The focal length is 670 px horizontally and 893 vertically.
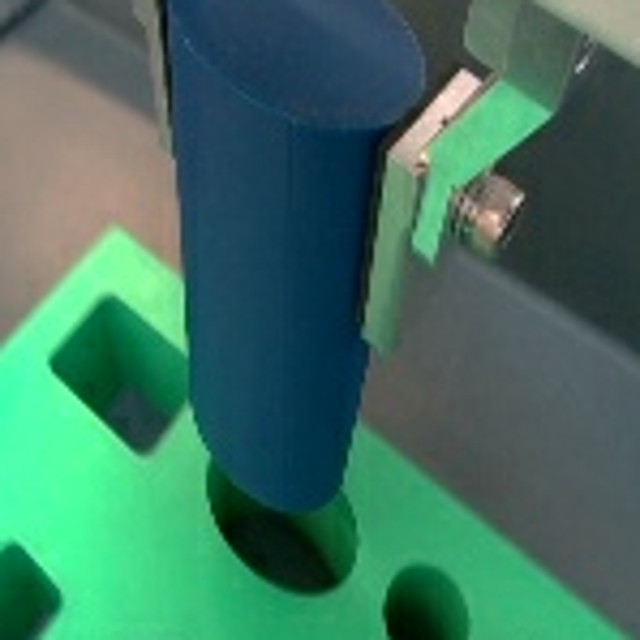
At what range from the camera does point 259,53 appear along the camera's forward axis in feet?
0.399

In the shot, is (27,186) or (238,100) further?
(27,186)

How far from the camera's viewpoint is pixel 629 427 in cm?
31.1

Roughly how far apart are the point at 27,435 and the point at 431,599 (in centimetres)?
14.7

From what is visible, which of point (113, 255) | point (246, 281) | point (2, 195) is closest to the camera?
point (246, 281)

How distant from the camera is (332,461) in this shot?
6.87 inches

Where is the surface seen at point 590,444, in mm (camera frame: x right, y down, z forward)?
(118, 41, 305)

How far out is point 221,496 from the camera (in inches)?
9.92

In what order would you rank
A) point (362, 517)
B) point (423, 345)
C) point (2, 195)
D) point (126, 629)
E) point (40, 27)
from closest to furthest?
1. point (126, 629)
2. point (362, 517)
3. point (423, 345)
4. point (2, 195)
5. point (40, 27)

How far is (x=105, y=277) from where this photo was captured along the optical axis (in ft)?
0.872

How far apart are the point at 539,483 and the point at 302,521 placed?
0.104m

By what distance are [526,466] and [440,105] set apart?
20.3cm

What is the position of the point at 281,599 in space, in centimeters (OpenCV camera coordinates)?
(-1.2, 6.6, 20.9)

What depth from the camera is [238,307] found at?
141mm

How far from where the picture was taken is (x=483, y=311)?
0.336 metres

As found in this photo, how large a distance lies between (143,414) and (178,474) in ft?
0.238

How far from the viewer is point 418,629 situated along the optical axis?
0.243 m

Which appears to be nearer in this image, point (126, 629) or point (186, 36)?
point (186, 36)

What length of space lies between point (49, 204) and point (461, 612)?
0.263 meters

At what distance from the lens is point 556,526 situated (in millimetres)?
285

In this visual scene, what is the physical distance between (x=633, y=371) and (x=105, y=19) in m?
0.344

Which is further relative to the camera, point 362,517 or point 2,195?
point 2,195

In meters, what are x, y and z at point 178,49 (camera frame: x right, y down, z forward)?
(-0.026, -0.038, 0.124)
